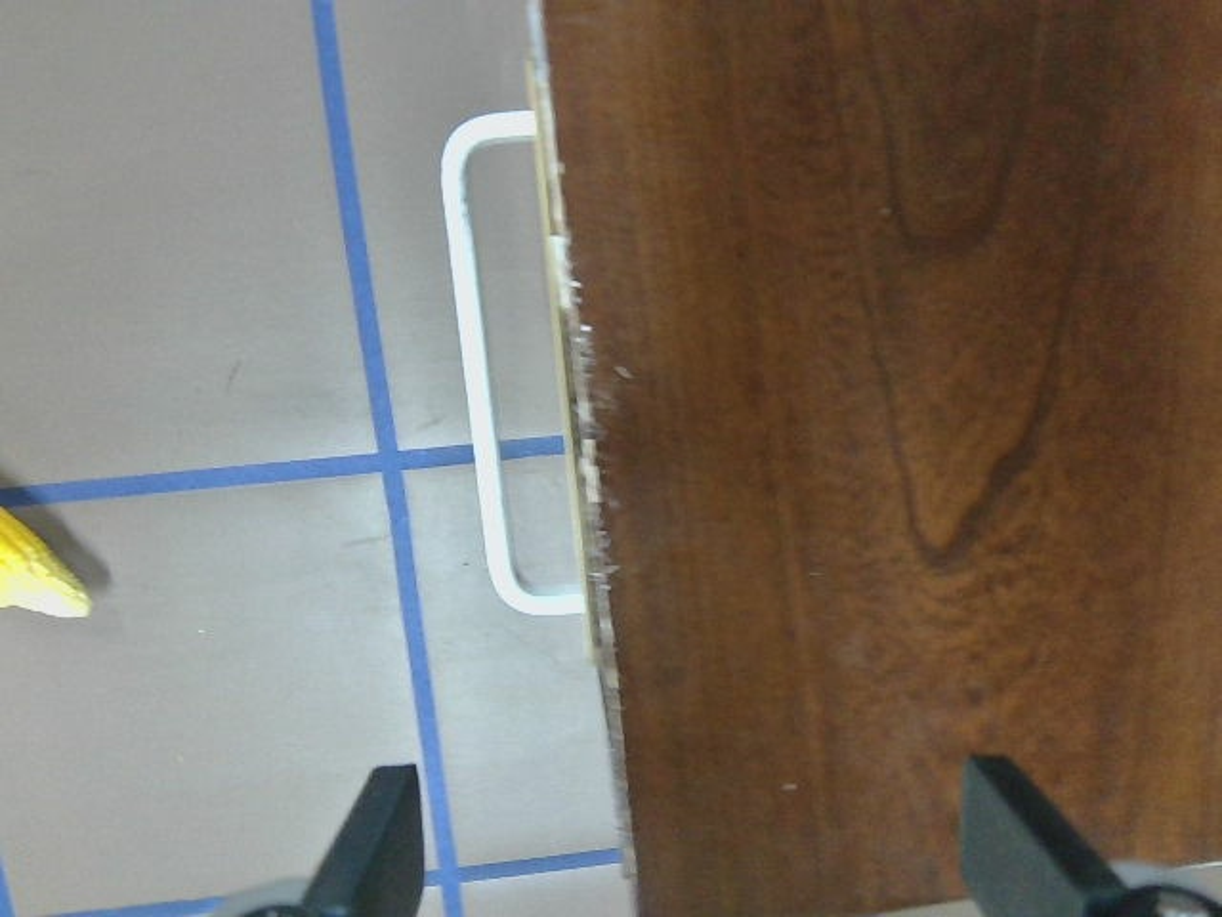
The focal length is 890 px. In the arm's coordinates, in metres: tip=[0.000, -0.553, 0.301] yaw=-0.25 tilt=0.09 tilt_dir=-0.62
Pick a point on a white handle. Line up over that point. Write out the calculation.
White handle: pixel (506, 125)
Going straight down, the gripper lands at: (633, 614)
Offset right in the image ~ -0.038 m
Offset up in the image ~ 0.181 m
Image right, in the arm's axes = (cos(yaw), sin(yaw)) = (cos(-0.25), sin(-0.25)) = (0.969, -0.247)
Image up, in the arm's axes = (-sin(yaw), cos(yaw)) = (0.247, 0.969)
Move = offset right * image right + offset up * image up = -0.038 * (0.969, -0.247) + 0.181 * (0.247, 0.969) = (0.008, 0.185) m
Target = tip + move = (0.000, -0.553) + (0.008, 0.185) = (0.008, -0.368) m
Distance to move = sqrt(0.008**2 + 0.185**2) = 0.185 m
Lined up before the move (within 0.02 m)? 0.185 >= 0.02, so no
